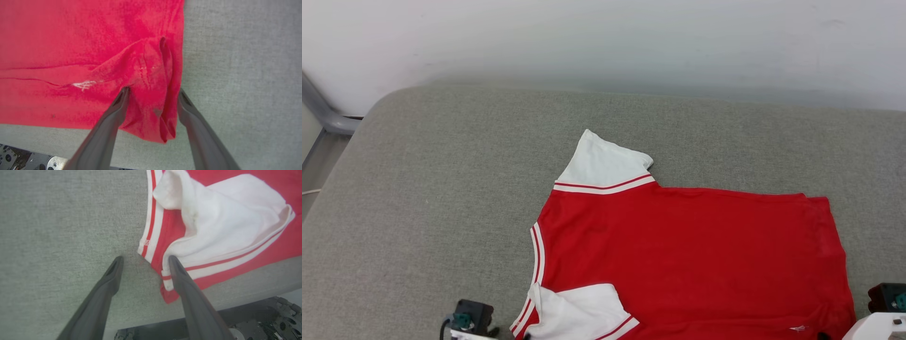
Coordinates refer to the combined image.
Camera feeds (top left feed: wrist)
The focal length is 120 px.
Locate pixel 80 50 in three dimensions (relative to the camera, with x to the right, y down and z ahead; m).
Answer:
(-0.064, -0.031, 0.105)

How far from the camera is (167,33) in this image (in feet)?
0.317

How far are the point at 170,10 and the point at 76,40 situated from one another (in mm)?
88

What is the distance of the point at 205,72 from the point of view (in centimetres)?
10.1

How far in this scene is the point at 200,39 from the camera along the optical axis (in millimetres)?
99

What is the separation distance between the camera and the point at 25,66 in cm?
11.2

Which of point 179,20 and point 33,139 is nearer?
point 179,20

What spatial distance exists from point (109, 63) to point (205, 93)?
0.285ft

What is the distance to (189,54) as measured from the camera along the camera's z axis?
0.330 feet

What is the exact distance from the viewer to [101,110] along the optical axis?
0.108 metres

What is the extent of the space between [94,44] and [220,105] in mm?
127

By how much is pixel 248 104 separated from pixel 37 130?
0.721 ft

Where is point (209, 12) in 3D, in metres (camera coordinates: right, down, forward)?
(0.052, -0.062, 0.097)

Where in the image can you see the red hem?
(153, 77)

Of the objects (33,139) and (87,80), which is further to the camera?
(33,139)

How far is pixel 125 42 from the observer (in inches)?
3.97

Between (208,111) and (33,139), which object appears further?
(33,139)

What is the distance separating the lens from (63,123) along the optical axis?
116 mm
